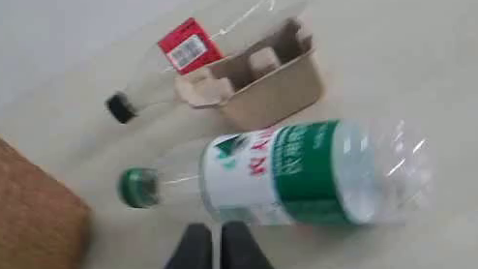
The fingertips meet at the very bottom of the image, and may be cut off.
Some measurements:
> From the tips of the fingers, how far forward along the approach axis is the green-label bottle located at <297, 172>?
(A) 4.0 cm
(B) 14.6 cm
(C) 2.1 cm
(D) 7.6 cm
B
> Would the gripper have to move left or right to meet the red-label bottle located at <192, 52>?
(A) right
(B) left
B
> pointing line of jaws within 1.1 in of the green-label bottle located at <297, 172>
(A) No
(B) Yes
A
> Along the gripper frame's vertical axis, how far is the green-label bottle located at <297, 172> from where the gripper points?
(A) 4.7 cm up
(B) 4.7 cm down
B
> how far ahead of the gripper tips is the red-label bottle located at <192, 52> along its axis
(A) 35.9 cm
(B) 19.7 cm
A
